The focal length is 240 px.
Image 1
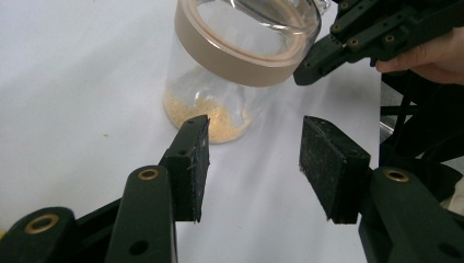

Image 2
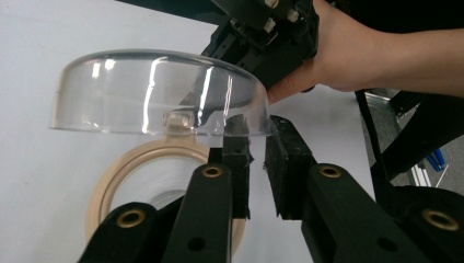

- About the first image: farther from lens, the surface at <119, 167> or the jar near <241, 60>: The surface at <119, 167>
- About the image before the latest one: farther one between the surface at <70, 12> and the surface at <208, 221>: The surface at <70, 12>
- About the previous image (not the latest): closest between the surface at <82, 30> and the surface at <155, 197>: The surface at <155, 197>
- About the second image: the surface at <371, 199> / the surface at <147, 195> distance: 7.6 inches
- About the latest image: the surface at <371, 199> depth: 2.4 inches
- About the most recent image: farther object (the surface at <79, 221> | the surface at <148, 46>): The surface at <148, 46>
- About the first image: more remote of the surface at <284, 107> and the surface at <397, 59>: The surface at <284, 107>
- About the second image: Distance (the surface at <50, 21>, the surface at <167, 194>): 10.8 inches
